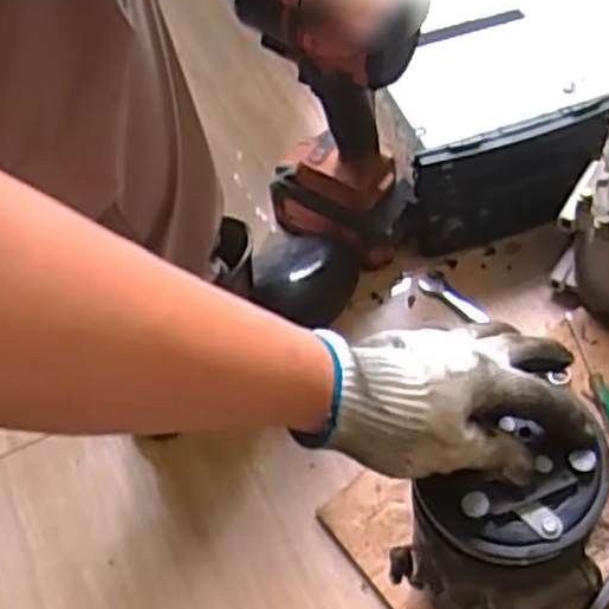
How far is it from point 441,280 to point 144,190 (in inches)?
16.48

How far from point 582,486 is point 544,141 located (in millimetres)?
394

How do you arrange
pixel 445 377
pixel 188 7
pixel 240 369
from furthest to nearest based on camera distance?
pixel 188 7 → pixel 445 377 → pixel 240 369

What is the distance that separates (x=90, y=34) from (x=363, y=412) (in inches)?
8.40

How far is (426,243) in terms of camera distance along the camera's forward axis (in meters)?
0.820

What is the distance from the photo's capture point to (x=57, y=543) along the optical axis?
27.55 inches

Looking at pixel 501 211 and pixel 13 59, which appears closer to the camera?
pixel 13 59

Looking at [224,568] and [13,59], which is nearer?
[13,59]

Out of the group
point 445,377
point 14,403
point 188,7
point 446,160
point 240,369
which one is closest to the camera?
point 14,403

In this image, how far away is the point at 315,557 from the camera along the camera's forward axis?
67.6 centimetres

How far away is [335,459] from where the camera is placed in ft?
2.368

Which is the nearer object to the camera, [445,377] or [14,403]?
[14,403]

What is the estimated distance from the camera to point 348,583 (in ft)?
2.168

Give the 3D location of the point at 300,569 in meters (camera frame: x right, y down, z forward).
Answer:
(-0.002, 0.207, 0.672)

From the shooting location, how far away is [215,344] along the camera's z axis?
1.243 ft

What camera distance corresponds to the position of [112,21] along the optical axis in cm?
37.7

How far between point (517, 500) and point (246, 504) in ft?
0.951

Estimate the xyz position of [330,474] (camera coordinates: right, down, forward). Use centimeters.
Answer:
(2.2, 14.2, 71.2)

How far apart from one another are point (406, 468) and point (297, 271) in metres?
0.365

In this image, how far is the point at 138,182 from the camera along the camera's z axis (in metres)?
0.464

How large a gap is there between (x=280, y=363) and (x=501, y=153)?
0.447 metres

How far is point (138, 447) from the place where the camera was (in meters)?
0.751

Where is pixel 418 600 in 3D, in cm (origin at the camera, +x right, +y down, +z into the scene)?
(8.6, 22.3, 64.0)
